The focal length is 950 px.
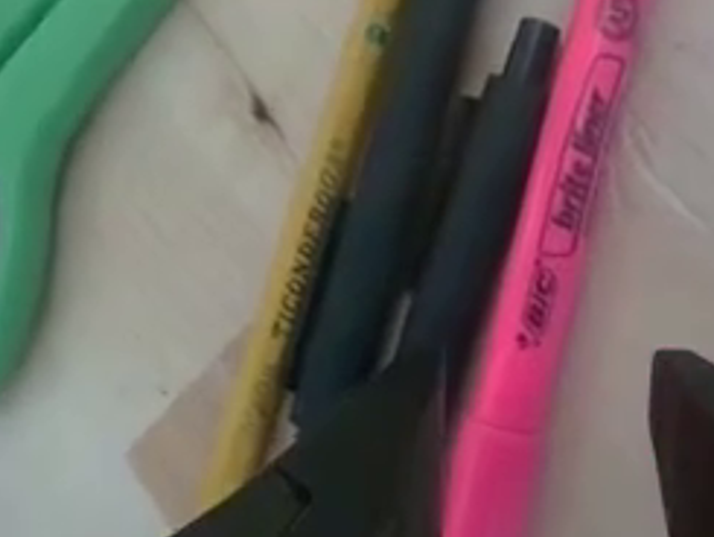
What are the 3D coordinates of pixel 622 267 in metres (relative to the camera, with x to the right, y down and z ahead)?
(0.037, 0.000, 0.128)

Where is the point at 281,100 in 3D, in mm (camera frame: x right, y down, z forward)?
(-12, -27, 155)

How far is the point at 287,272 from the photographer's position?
14.8 centimetres

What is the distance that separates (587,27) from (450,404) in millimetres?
55

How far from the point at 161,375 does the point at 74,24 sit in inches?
2.40

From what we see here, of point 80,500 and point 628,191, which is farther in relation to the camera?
point 80,500

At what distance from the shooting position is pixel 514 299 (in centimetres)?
12.6

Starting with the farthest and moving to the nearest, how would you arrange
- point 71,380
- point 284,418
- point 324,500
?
point 71,380
point 284,418
point 324,500

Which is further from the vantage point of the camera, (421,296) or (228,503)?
(421,296)

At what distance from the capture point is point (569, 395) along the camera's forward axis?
0.427ft

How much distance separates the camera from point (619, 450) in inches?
4.98

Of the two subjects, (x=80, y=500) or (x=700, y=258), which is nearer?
(x=700, y=258)

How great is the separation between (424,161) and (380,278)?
1.8 centimetres

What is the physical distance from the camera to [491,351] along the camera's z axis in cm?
12.8

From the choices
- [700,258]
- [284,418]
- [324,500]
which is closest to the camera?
[324,500]

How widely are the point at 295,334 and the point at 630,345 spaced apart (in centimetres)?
5.0

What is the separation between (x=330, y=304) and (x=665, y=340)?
0.157 ft

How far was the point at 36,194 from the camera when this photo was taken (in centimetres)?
16.9

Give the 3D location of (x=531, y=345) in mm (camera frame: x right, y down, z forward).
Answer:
(23, 10, 126)

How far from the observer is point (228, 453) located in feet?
0.494

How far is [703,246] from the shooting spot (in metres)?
0.123

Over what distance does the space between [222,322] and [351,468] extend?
8.3 centimetres

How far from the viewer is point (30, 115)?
0.167 meters
